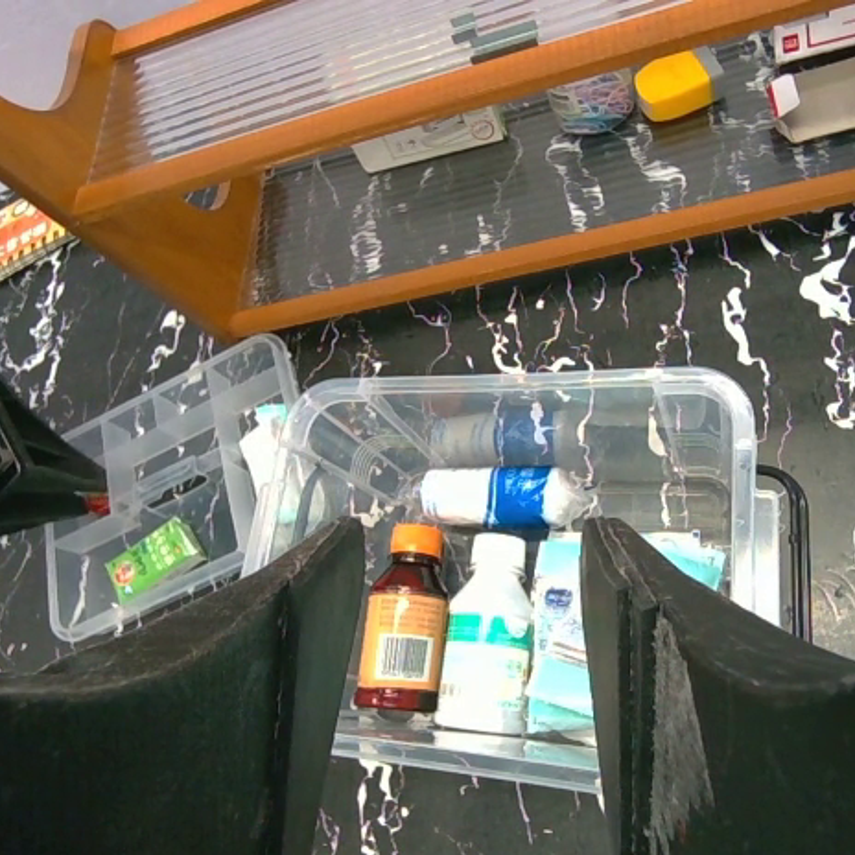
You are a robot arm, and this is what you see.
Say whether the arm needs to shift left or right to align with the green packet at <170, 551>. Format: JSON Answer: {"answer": "left"}
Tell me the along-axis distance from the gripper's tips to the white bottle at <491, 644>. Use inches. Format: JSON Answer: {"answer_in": 2.9}
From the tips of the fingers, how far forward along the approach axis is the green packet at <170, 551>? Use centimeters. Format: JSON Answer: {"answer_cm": 16.5}
